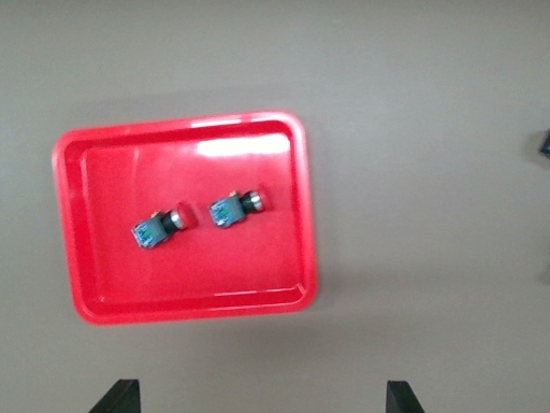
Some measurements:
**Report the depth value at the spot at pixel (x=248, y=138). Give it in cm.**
About 57 centimeters.

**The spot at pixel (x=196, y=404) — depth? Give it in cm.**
About 60 centimeters.

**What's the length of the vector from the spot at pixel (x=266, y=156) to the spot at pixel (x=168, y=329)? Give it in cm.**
About 28 centimeters.

